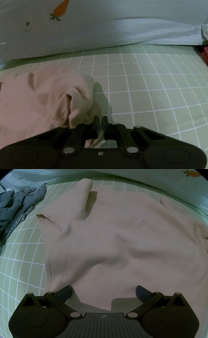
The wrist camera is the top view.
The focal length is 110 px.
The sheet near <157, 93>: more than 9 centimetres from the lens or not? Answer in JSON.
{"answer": true}
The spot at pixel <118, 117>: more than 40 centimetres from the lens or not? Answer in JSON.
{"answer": false}
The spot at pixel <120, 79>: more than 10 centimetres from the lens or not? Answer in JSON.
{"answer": true}
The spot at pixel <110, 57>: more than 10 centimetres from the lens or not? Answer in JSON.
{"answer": true}
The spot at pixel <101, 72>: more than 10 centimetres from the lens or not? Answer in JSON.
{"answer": true}
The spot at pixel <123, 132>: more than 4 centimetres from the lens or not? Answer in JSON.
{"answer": true}
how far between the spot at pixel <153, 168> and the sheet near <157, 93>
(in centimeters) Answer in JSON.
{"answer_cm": 17.2}
